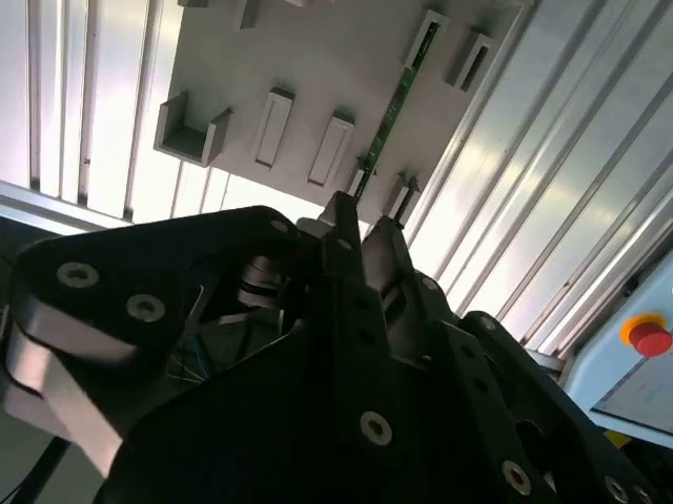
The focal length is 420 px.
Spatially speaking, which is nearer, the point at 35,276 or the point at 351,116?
the point at 35,276

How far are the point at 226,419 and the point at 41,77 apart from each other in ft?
1.15

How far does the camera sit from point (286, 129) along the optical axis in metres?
0.31

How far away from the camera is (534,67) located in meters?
0.29

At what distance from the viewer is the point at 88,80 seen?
0.31 metres

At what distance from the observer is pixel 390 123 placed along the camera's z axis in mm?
300

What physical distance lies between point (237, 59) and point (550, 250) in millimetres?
302

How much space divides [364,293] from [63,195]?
0.36 meters

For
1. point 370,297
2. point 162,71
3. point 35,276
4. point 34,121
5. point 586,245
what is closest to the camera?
point 35,276

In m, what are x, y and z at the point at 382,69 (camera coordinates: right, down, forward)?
(0.033, -0.125, 0.289)

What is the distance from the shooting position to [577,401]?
410 mm

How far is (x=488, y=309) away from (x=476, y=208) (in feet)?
0.36

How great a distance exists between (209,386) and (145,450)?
0.049ft

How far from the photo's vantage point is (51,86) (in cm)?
31.0

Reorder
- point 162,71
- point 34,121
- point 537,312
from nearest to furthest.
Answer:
point 162,71 → point 34,121 → point 537,312

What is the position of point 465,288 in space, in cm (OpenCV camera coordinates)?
(12.2, 3.7, 39.1)

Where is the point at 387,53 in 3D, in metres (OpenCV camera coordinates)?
(0.036, -0.134, 0.283)

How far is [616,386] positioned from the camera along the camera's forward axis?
1.329ft

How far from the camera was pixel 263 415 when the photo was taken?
68mm

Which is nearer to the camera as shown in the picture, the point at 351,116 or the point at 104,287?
the point at 104,287

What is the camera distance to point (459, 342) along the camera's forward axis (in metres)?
0.10

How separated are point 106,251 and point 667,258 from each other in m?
0.40

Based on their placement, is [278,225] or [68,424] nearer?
[68,424]
